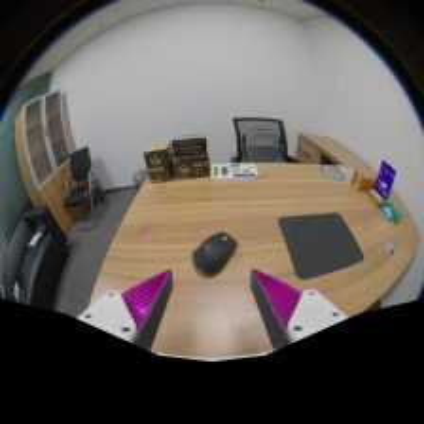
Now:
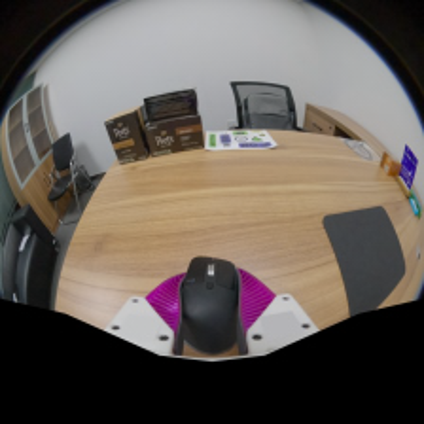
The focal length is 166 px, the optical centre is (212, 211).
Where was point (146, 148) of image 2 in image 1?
[171, 174]
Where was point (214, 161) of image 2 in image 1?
[216, 186]
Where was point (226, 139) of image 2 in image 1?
[225, 170]
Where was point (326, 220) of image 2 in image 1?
[281, 220]
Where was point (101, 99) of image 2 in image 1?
[119, 119]
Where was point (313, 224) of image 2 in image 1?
[271, 221]
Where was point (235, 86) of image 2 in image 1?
[236, 122]
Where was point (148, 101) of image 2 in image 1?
[175, 142]
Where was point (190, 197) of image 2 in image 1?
[201, 206]
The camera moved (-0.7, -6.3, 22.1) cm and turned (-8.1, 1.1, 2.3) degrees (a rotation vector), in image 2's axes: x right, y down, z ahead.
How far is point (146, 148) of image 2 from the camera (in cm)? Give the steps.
In image 1: (171, 174)
Lens distortion: too large to triangulate
Depth by eye ≈ 41.4 cm
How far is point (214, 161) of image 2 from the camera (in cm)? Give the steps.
In image 1: (216, 186)
Lens distortion: small
With the camera's turn undone = (216, 186) rotated by (8.1, -1.1, -2.3) degrees = (211, 161)
Shift in x = 211 - 214 = -3 px, too small to triangulate
Depth by eye ≈ 38.0 cm
